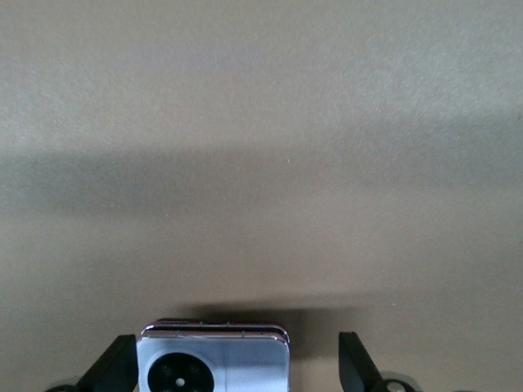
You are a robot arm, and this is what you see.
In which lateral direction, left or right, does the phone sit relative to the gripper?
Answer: left
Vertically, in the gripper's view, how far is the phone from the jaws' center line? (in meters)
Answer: 0.011m down
